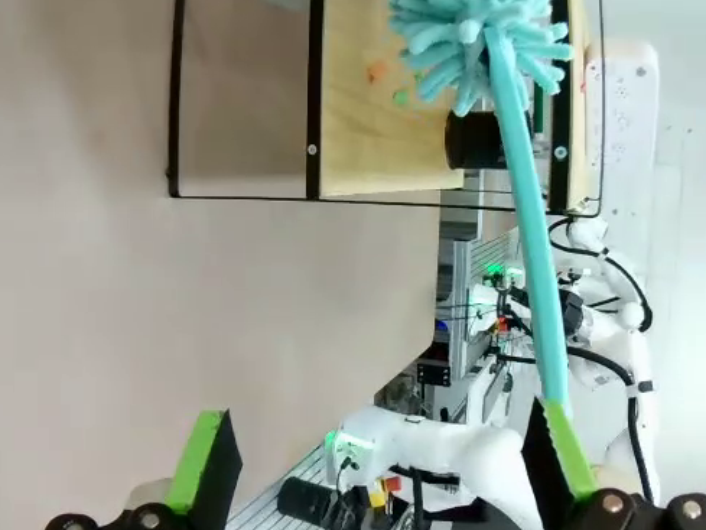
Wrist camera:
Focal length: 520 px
1. Which one is less deep in the scene, the surface at column 275, row 290 or the surface at column 677, row 201?
The surface at column 275, row 290.
2. Tell me if the surface at column 692, row 379 is farther away than the surface at column 477, row 262. Yes or no?
Yes.
3. Distance of the surface at column 692, row 379 relative to the surface at column 666, row 46?
2.40 m.
